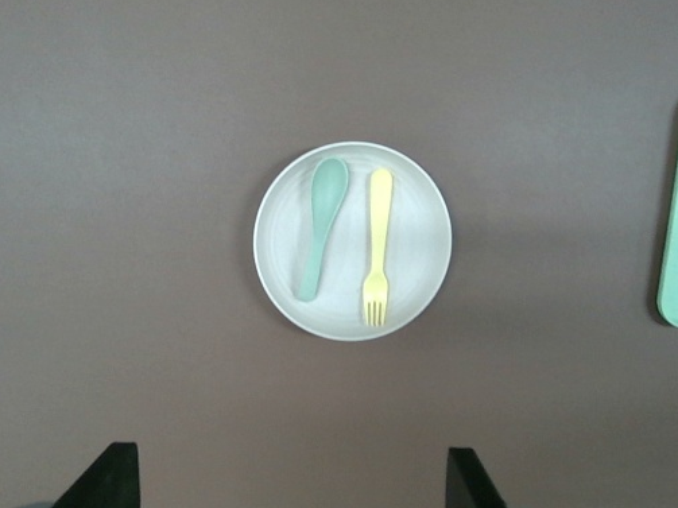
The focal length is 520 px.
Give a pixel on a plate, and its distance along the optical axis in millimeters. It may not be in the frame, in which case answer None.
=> (415,239), 550 millimetres
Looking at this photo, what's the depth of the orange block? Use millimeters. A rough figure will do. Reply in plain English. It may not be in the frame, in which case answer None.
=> None
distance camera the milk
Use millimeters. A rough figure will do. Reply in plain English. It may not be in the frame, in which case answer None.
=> None
